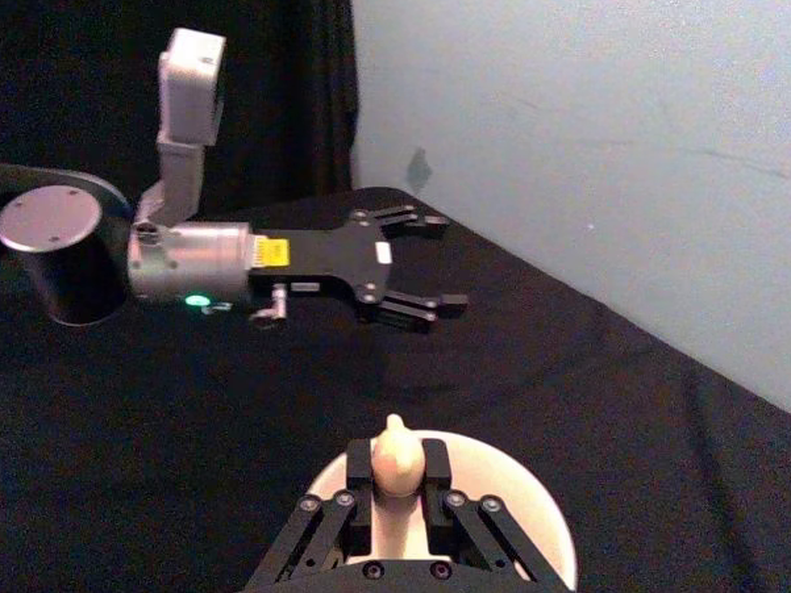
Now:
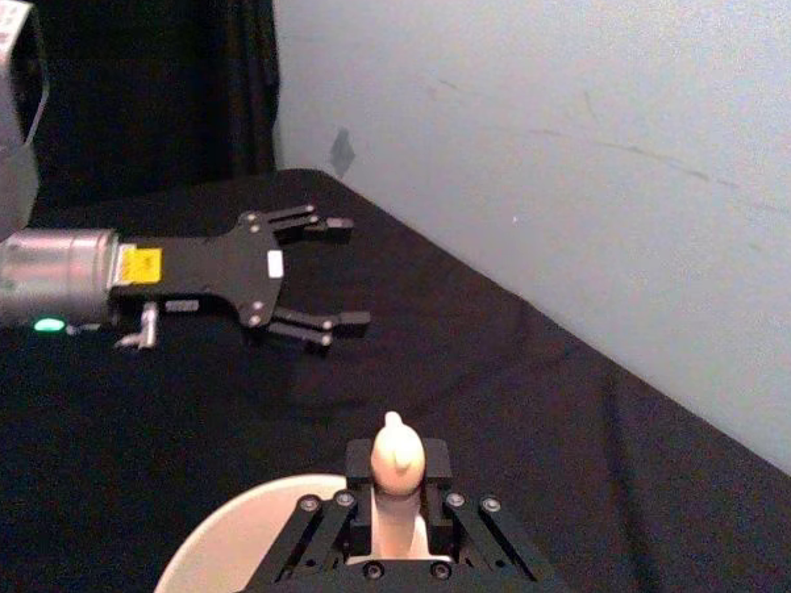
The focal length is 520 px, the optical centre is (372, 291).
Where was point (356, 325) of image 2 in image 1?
[456, 305]
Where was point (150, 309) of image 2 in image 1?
[280, 289]
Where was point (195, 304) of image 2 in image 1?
[316, 286]
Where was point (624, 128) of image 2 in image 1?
[699, 134]
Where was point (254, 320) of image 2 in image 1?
[368, 298]
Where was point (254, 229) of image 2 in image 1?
[364, 224]
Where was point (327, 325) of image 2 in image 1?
[430, 304]
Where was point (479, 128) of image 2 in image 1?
[555, 141]
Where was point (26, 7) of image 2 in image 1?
[221, 38]
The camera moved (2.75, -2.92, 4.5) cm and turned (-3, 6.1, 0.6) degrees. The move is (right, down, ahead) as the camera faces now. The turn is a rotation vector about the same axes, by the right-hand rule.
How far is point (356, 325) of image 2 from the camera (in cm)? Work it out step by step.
Same point in image 1: (456, 305)
Lens distortion: small
Corrected for the turn = (456, 305) rotated by (3, -6.1, -0.6) degrees = (400, 277)
Disparity in y = 277 - 325 = -48 px
Pixels from centre = 277 - 291 = -14 px
Depth = (focal length * move down - pixels from centre * move ahead) / disparity = (520 * (-2.92) - (-14) * 4.5) / (-48) = (-1518.4 - (-63)) / (-48) = -1455.4 / (-48) = 30.3 cm
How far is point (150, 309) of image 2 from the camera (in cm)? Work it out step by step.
Same point in image 1: (280, 289)
Lens distortion: small
Corrected for the turn = (280, 289) rotated by (3, -6.1, -0.6) degrees = (221, 263)
Disparity in x = 221 - 150 = 71 px
Pixels from centre = 221 - 372 = -151 px
Depth = (focal length * move right - pixels from centre * move ahead) / disparity = (520 * 2.75 - (-151) * 4.5) / 71 = (1430 - (-679.5)) / 71 = 2109.5 / 71 = 29.7 cm
